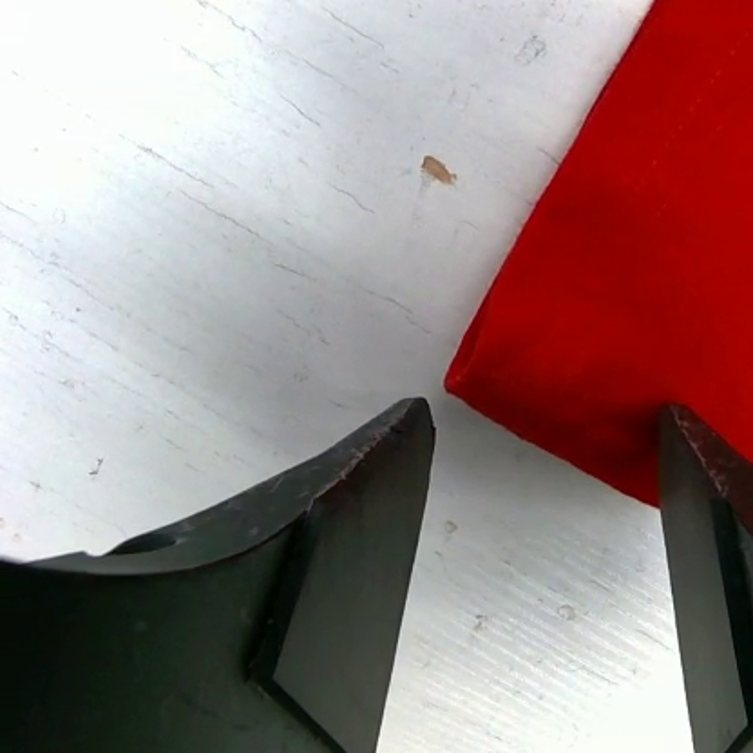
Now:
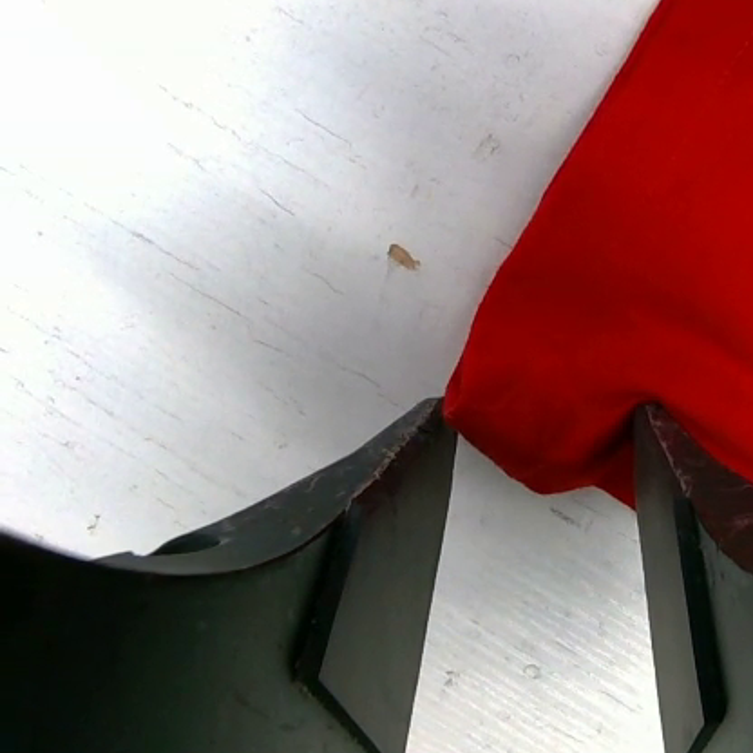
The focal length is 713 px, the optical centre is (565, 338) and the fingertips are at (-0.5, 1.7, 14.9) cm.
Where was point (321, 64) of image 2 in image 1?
out of view
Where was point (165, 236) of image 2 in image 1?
[176, 150]
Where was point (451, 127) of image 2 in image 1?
[493, 27]
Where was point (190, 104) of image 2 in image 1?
[205, 2]
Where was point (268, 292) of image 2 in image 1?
[290, 211]
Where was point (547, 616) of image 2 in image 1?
[583, 553]
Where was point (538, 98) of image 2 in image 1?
out of view
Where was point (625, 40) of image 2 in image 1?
out of view
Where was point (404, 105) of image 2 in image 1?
[442, 3]
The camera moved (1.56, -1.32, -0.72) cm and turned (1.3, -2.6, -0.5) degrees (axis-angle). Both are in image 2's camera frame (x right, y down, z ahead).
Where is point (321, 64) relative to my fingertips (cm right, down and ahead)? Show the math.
Same point in image 1: out of view, so can't triangulate
Depth by eye ≈ 14.0 cm
Right of the camera = (x - centre x) × depth / focal length = (321 - 565) × 14.0 / 713 = -4.8 cm
Down from the camera = (y - centre y) × depth / focal length = (64 - 338) × 14.0 / 713 = -5.4 cm
From the fingertips = (right, down, depth) - fingertips = (-4.8, -5.4, 14.0) - (-0.5, 1.7, 14.9) = (-4.3, -7.1, -0.9) cm
Between the fingers? no
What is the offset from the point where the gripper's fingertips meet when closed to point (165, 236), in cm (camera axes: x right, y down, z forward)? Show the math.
Same point in image 1: (176, 150)
Lens distortion: small
With the camera's turn undone = (176, 150) rotated by (-1.3, 2.6, 0.5) degrees = (221, 168)
Shift in y = 168 - 236 = -68 px
Pixels from centre = 168 - 338 = -170 px
Depth = (focal length × move down - pixels from centre × move ahead) / shift = (713 × (-1.32) - (-170) × (-0.72)) / (-68) = (-941.16 - 122.4) / (-68) = -1063.56 / (-68) = 15.6 cm
Right of the camera = (x - centre x) × depth / focal length = (165 - 565) × 15.6 / 713 = -8.8 cm
Down from the camera = (y - centre y) × depth / focal length = (236 - 338) × 15.6 / 713 = -2.2 cm
From the fingertips = (right, down, depth) - fingertips = (-8.8, -2.2, 15.6) - (-0.5, 1.7, 14.9) = (-8.3, -3.9, 0.7) cm
Between the fingers? no
